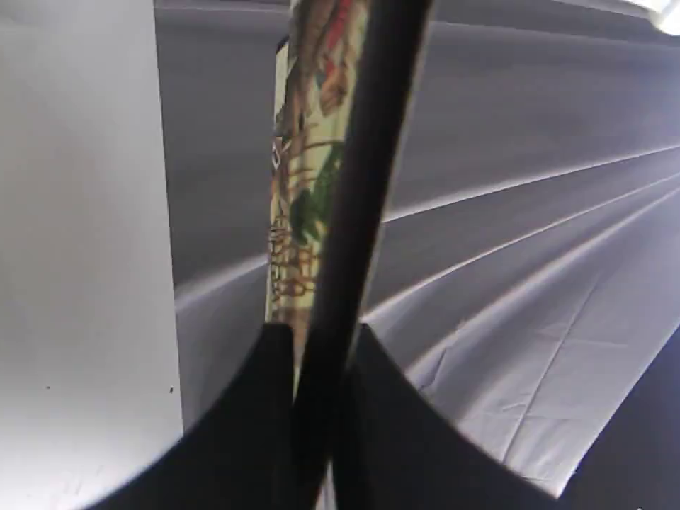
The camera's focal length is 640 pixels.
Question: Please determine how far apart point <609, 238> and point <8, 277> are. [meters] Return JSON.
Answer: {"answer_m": 1.39}

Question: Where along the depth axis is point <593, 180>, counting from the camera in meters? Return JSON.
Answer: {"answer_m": 1.38}

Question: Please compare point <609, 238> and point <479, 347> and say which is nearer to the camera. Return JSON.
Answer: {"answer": "point <609, 238>"}

